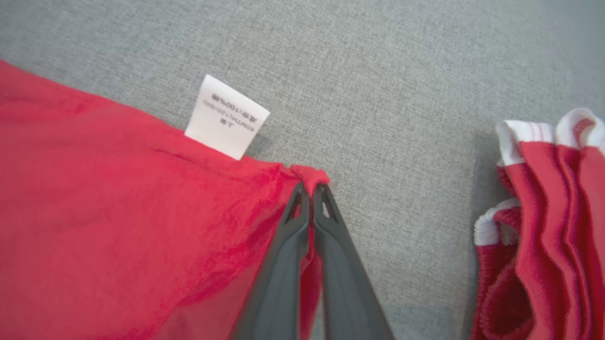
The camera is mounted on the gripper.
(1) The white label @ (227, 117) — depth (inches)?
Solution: 3.6in
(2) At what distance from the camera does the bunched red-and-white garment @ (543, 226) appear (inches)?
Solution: 3.9in
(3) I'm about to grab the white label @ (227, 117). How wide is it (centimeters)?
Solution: 2.6cm
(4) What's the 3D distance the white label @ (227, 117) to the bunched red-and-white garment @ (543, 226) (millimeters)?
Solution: 143mm
